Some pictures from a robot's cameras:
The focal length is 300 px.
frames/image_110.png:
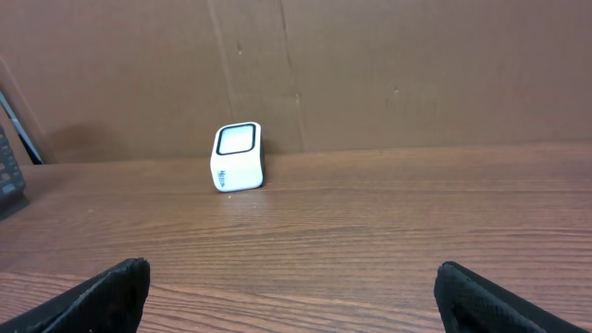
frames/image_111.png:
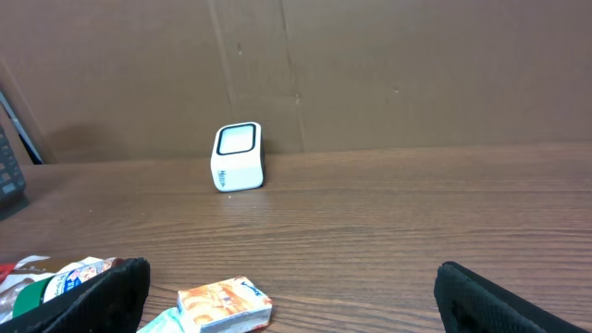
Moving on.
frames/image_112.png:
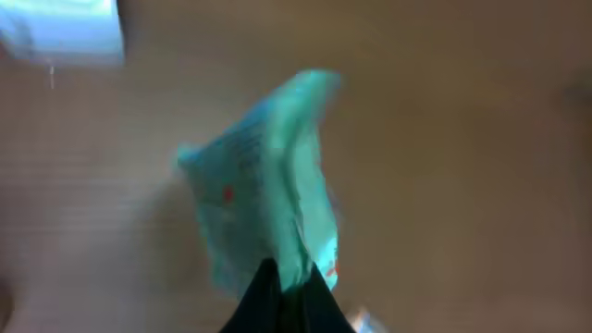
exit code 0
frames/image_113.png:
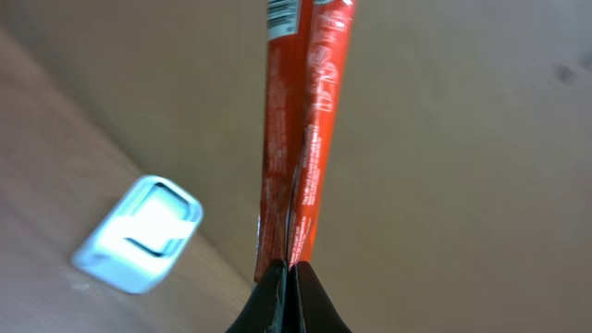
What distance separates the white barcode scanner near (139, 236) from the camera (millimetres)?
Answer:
359 millimetres
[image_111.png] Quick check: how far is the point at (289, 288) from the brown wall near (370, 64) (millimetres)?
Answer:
409 millimetres
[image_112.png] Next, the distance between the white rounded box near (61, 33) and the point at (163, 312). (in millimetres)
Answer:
259 millimetres
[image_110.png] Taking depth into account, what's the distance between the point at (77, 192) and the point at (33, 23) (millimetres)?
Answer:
409 millimetres
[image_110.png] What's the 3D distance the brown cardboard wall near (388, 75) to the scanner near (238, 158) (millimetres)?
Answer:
307 millimetres
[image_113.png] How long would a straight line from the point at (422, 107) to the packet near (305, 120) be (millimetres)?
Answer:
297 millimetres
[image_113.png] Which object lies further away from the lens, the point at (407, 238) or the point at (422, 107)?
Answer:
the point at (407, 238)
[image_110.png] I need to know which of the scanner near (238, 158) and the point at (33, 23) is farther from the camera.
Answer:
the point at (33, 23)
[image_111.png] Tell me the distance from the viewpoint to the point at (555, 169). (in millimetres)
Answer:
446 millimetres
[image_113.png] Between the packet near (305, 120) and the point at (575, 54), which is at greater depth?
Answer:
the point at (575, 54)
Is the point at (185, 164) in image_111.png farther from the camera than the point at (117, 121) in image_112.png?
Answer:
yes
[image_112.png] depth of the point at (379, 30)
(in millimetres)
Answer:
445 millimetres
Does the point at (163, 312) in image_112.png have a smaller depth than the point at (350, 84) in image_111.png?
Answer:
yes
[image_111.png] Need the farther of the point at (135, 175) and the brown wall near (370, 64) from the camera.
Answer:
the point at (135, 175)
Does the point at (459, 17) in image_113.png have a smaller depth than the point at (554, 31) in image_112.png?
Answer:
yes
